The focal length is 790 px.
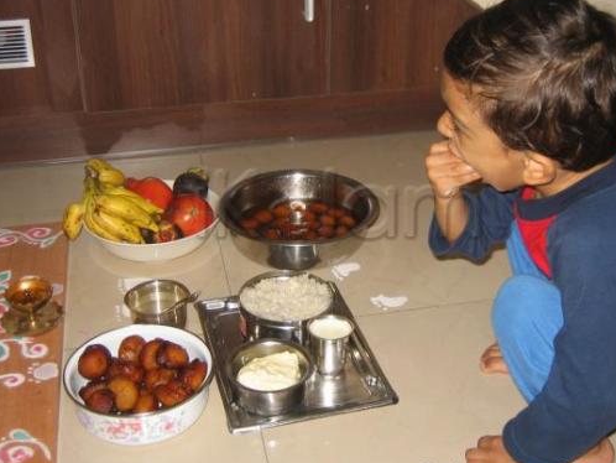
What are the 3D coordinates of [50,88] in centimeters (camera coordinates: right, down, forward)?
(-69, -38, 213)

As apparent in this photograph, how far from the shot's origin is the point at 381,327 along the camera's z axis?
5.05 feet

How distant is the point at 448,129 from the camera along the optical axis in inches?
43.2

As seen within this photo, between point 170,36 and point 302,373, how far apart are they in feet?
3.87

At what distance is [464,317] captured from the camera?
1.58 metres

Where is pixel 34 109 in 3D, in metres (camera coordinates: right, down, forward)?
(-0.74, -0.33, 2.14)

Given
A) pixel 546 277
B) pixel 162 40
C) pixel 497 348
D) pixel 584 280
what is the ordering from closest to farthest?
pixel 584 280, pixel 546 277, pixel 497 348, pixel 162 40

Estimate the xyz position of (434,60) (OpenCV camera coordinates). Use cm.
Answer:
(38, -51, 233)

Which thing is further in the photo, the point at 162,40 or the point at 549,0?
the point at 162,40

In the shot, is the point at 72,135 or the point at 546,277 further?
the point at 72,135

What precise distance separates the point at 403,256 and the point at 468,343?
0.32 m

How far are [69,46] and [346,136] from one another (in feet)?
2.74

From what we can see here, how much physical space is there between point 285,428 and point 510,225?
0.51 m

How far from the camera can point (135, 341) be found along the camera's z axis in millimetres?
1337

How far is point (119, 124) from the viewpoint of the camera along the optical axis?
2.23 metres

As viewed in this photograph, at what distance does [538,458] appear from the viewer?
107 centimetres

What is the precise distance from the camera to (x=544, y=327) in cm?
111

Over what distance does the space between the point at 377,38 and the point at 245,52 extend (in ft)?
1.28

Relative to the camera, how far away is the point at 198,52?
2170mm

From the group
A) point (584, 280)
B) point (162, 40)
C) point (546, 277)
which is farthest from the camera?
point (162, 40)

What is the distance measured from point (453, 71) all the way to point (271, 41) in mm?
1262

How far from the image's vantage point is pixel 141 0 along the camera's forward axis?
81.0 inches

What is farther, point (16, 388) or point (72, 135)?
point (72, 135)
